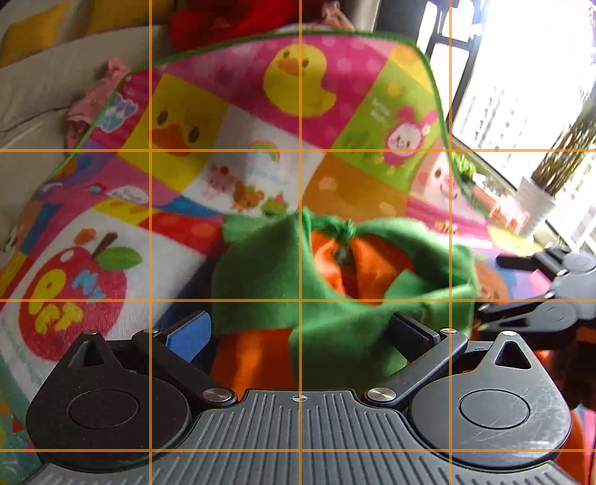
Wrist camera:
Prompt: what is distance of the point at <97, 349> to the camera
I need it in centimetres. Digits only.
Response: 7

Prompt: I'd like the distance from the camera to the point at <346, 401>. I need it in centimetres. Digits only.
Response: 6

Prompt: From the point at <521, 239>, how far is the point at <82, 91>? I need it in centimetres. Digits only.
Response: 138

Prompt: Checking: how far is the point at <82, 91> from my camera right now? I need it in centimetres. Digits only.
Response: 66

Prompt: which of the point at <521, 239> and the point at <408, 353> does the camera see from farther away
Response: point at <521, 239>

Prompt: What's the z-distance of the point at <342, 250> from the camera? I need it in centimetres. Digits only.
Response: 25

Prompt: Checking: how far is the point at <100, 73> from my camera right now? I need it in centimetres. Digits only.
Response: 66

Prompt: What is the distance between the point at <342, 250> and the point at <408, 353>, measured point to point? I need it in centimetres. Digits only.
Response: 15

